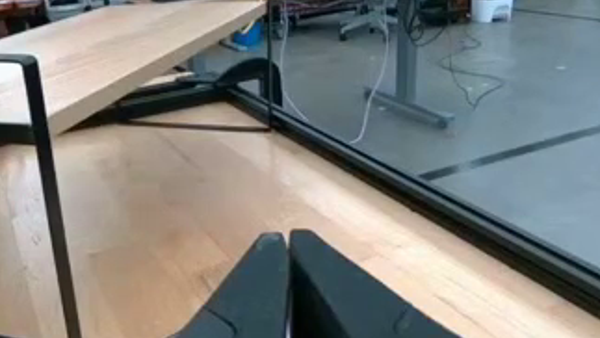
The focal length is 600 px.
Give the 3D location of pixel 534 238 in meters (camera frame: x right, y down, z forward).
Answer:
(0.157, 0.047, 0.434)

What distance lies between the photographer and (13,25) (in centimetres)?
203.8

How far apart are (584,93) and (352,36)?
6.345 ft

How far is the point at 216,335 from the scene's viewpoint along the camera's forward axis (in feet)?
0.22

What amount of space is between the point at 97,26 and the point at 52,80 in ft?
0.65

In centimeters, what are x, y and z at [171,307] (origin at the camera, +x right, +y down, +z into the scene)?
(-8.5, 9.1, 39.1)

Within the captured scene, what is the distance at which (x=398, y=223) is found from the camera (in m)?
0.49

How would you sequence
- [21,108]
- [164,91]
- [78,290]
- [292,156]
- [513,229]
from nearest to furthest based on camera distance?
[21,108] → [78,290] → [513,229] → [292,156] → [164,91]

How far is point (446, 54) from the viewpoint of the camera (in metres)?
4.30

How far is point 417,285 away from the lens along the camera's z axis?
1.351ft

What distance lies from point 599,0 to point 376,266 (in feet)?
19.73

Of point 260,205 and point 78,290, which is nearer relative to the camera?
point 78,290

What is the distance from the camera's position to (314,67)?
13.826 ft

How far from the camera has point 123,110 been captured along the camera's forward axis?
0.76 metres

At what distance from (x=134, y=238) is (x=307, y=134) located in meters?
0.24

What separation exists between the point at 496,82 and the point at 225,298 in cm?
385.1

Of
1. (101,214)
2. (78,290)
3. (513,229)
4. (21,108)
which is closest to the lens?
(21,108)

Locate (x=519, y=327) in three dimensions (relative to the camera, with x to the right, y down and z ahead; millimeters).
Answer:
(125, 92, 370)

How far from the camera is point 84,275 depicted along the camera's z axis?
42.4cm

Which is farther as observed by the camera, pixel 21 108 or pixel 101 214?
pixel 101 214

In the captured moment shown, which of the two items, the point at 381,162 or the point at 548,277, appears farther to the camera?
the point at 381,162

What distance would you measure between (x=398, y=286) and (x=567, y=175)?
7.705ft

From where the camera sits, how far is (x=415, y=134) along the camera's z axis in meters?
2.98
